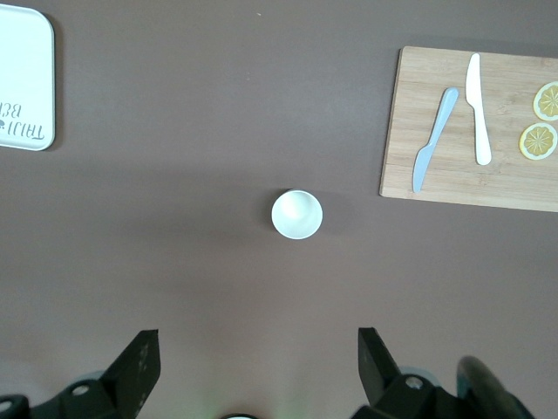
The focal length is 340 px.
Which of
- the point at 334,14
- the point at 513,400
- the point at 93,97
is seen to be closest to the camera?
the point at 513,400

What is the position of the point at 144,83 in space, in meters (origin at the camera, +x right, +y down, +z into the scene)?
(-0.225, -0.210, 0.553)

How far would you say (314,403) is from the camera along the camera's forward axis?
67.4 cm

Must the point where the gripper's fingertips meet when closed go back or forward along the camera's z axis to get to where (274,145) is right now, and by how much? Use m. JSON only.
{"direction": "forward", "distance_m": 0.406}

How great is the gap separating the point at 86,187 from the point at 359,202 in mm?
480

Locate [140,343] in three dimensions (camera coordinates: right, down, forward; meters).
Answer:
(-0.056, 0.053, 0.133)

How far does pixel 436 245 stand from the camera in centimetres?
59.8

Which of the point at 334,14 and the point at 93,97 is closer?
the point at 334,14

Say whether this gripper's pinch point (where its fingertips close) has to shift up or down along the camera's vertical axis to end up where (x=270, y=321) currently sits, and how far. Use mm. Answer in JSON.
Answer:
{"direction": "down", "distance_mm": 150}

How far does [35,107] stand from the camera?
56.1 cm

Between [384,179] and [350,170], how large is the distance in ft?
0.191

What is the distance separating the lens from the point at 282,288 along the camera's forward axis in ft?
2.044

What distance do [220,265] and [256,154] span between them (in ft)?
0.694

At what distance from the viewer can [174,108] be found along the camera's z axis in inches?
22.05

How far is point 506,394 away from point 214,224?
0.539 m

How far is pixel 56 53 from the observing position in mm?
546

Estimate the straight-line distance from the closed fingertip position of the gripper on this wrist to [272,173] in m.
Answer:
0.434

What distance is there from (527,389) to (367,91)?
650mm

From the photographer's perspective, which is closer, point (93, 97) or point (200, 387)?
point (93, 97)

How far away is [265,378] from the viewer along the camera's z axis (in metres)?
0.665

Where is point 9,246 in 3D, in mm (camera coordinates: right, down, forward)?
(-504, 66, 619)

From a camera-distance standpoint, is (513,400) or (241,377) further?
(241,377)

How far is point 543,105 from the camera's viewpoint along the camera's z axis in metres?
0.536

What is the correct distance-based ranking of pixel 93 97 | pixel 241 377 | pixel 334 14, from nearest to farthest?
pixel 334 14 < pixel 93 97 < pixel 241 377

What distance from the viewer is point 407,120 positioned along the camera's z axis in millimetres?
545

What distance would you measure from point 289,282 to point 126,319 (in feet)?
1.055

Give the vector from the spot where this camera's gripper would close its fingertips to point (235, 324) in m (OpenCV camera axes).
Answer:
(-0.075, 0.156, 0.477)
